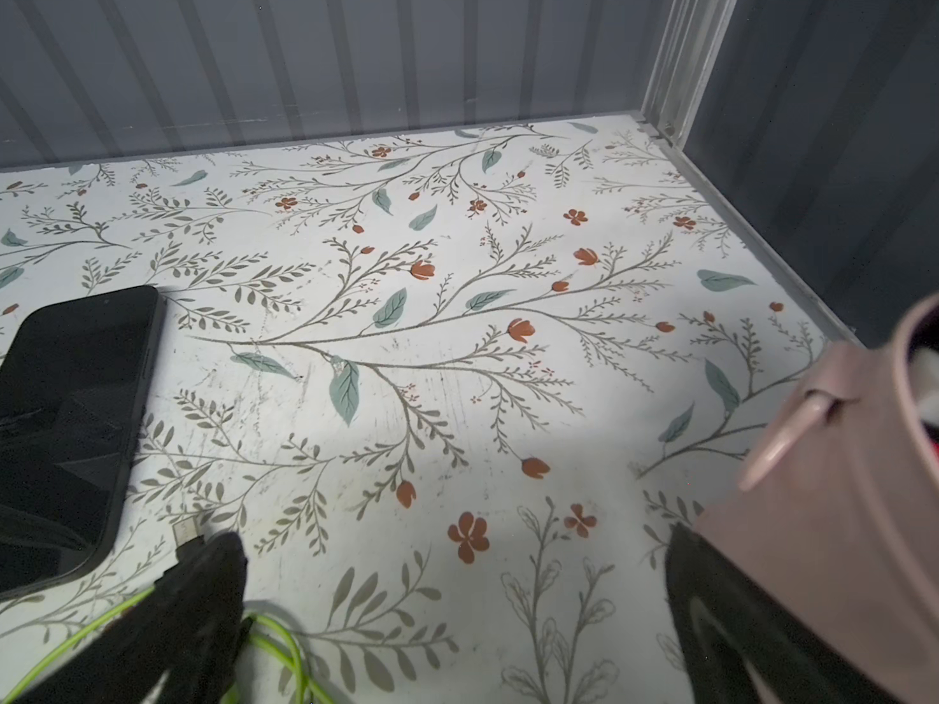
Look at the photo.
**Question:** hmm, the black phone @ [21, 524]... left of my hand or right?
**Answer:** My answer: left.

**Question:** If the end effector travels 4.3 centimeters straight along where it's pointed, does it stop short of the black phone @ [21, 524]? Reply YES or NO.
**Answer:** YES

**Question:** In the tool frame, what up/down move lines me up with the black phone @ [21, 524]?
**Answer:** Move 6.0 centimeters down.

